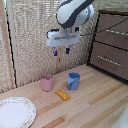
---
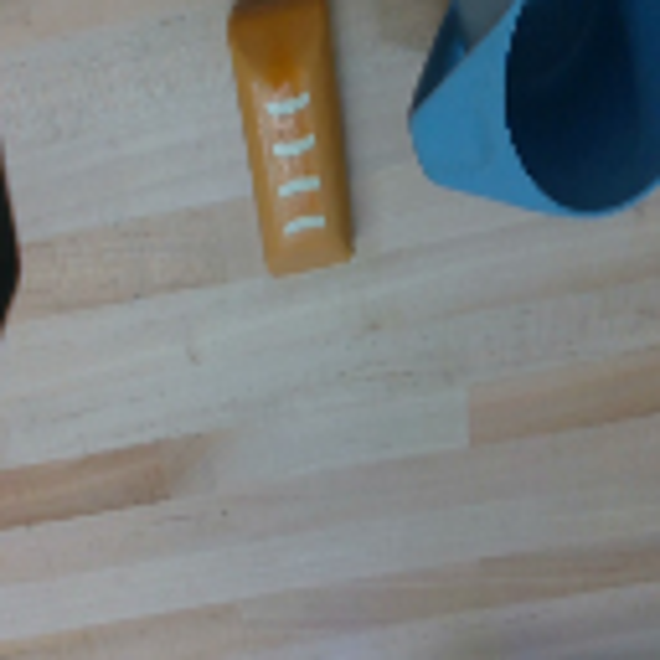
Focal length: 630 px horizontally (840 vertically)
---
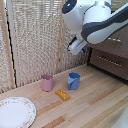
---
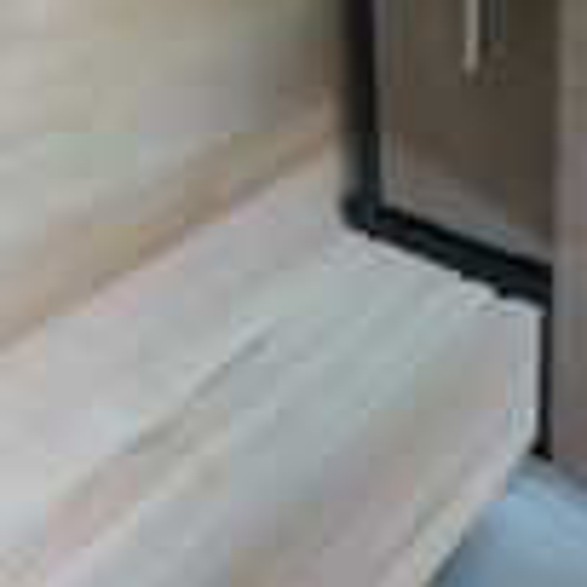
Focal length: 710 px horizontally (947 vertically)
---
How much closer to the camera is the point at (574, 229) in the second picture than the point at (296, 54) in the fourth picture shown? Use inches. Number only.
5.3
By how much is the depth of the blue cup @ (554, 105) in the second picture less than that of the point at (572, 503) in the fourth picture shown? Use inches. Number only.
22.1
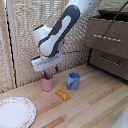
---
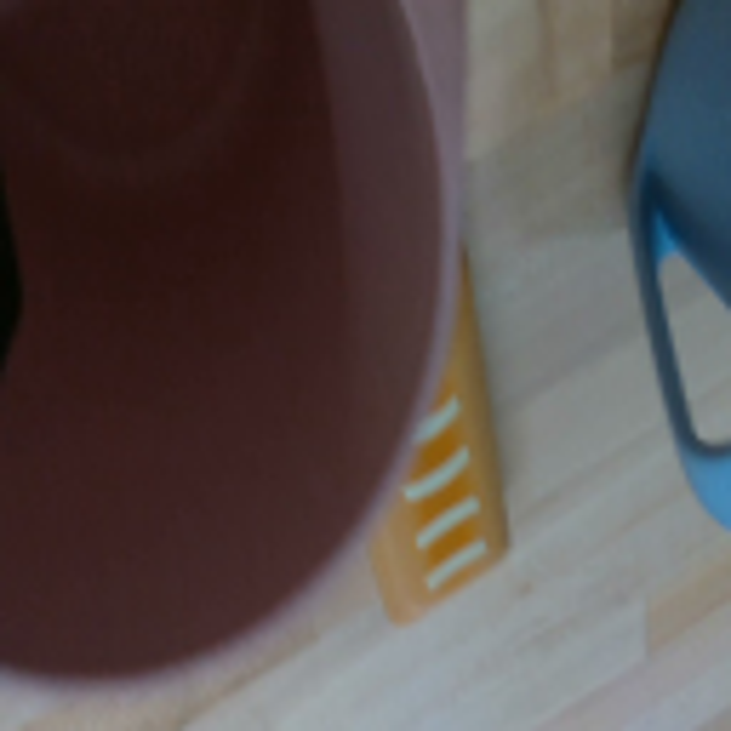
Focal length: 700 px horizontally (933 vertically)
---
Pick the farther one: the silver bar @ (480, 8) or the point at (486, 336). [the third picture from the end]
point at (486, 336)
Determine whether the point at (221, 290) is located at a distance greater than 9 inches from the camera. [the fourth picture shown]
Yep.
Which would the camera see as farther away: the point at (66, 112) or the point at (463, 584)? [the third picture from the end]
point at (463, 584)
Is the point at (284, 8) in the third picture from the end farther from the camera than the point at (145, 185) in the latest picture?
Yep.
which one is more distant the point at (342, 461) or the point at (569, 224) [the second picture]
point at (342, 461)
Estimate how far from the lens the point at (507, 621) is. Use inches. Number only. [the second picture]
18.2
